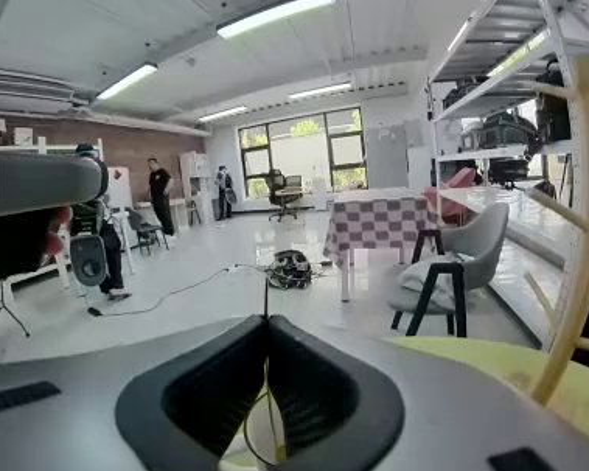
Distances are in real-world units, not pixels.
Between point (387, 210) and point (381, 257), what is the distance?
1.27 metres

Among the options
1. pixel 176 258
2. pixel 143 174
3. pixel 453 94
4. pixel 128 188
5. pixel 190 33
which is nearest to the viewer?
pixel 453 94

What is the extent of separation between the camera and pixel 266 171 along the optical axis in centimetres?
491.1

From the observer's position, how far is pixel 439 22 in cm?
223.2

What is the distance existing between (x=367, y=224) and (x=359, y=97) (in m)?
4.15

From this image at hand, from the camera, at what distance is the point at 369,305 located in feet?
5.98

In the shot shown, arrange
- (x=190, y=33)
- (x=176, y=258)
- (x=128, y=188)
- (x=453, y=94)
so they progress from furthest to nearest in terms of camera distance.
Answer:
(x=128, y=188), (x=176, y=258), (x=190, y=33), (x=453, y=94)

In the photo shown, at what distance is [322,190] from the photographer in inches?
201.51

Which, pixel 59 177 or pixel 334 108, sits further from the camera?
pixel 334 108

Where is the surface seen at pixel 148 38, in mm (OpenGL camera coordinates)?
(-1736, 2357, -1919)

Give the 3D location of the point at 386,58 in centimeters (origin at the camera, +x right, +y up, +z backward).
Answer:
(163.5, 294.7, -323.5)

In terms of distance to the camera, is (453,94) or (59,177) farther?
(453,94)

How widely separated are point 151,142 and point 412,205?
524.9 centimetres

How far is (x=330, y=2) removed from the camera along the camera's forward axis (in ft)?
4.96

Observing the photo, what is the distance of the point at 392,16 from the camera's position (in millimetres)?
2180

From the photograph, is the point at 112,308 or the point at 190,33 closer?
the point at 112,308

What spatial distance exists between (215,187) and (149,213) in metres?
1.52

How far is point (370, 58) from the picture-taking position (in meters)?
3.29

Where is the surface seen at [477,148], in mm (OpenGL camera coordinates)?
(1472, 644, -1552)

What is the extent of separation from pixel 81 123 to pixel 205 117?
2.45 meters

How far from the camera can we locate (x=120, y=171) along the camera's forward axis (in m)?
3.43

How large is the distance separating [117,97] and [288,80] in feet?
10.43

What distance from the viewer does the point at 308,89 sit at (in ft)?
13.10
